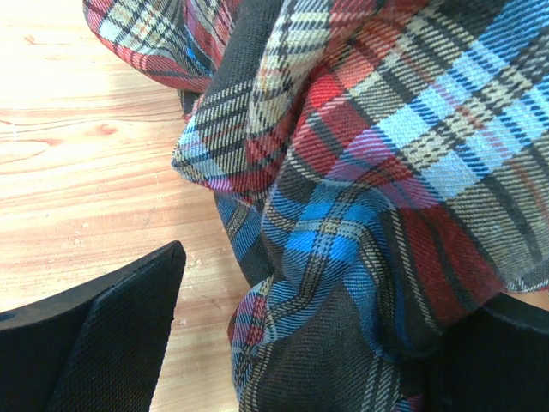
> Could you tell me how far apart point x=125, y=309 and point x=169, y=50 really are? Give it in meters.
0.090 meters.
> In this picture, how far from the camera is point x=412, y=119? Give it in meters.
0.059 meters.
> Compute the norm of the vector from point x=227, y=359 to point x=446, y=285. Give it in meters.
0.134 meters.
> So how far away from us is point x=169, y=50 in this picture? Give it in meters.
0.136 meters.
> Let me check the distance from point x=337, y=183 to point x=412, y=119. Give it in meters.
0.018 meters.
